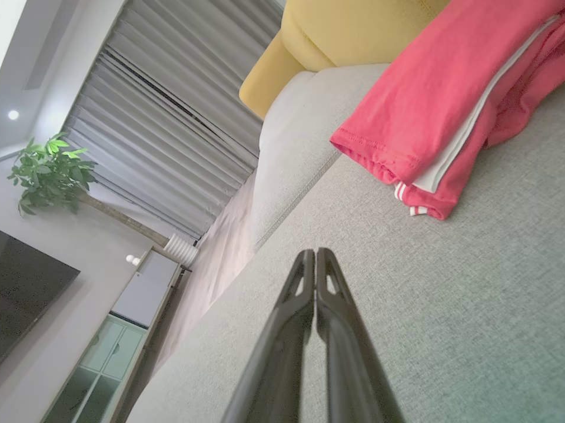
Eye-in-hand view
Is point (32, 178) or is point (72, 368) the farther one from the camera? Point (32, 178)
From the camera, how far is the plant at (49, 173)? About 2.90 meters
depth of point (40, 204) About 3.01 meters
